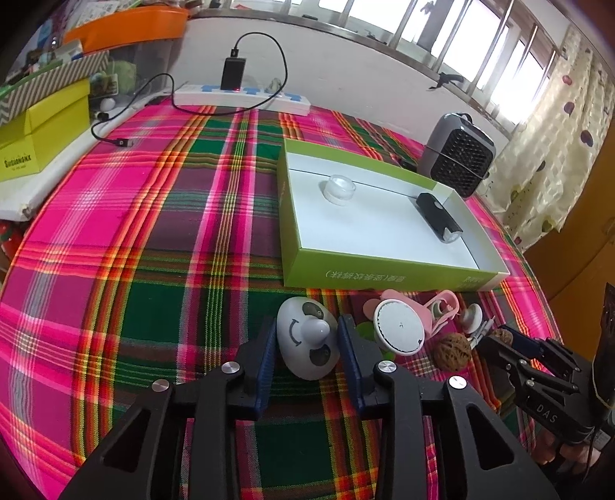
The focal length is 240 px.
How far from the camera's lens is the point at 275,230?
0.175 metres

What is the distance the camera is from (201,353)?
4.23 inches

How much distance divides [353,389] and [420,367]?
93 mm

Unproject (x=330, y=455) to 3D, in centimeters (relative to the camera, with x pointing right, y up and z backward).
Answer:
(1.2, -9.9, -9.1)

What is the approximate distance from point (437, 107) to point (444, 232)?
0.519 meters

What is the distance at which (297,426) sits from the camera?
0.097 meters

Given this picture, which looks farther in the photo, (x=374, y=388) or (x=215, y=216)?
(x=215, y=216)

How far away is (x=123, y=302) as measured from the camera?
0.107m

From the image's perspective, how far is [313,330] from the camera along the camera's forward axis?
10.8 cm

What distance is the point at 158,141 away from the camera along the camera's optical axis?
0.212 metres

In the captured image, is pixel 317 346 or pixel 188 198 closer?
pixel 317 346

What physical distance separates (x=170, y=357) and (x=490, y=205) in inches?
37.79

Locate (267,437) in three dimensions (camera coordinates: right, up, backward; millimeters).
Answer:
(-19, -85, -90)

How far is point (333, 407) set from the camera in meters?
0.108

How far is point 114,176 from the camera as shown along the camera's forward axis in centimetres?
16.2

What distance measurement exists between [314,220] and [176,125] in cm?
24.4

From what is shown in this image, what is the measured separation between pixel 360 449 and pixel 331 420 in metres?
0.025

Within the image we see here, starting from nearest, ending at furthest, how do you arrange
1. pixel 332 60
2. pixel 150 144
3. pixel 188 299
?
pixel 188 299 < pixel 150 144 < pixel 332 60

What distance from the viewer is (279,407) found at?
102 millimetres

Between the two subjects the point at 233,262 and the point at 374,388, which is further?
the point at 233,262

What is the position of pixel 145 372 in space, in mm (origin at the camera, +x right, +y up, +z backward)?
(-83, -56, -90)

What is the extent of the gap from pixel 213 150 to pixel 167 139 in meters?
0.069

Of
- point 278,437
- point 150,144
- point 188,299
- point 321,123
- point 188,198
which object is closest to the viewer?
point 278,437
